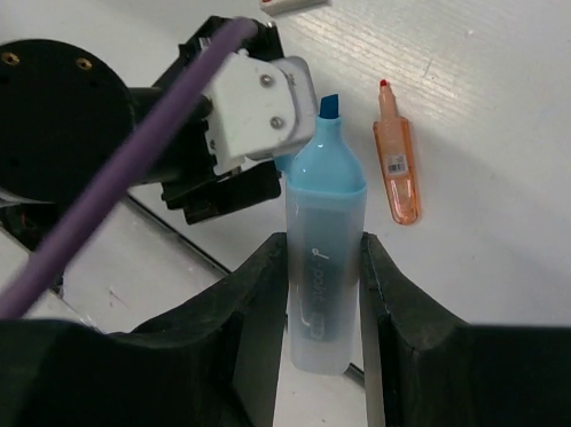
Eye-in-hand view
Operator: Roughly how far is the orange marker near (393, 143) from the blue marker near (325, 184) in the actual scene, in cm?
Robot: 22.3 cm.
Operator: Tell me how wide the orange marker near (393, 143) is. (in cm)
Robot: 2.5 cm.
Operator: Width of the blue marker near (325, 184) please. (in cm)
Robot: 2.3 cm.
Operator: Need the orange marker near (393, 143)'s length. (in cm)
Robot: 11.2 cm.
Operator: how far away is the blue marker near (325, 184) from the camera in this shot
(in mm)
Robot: 129 mm.
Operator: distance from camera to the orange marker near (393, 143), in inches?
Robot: 13.6 in.
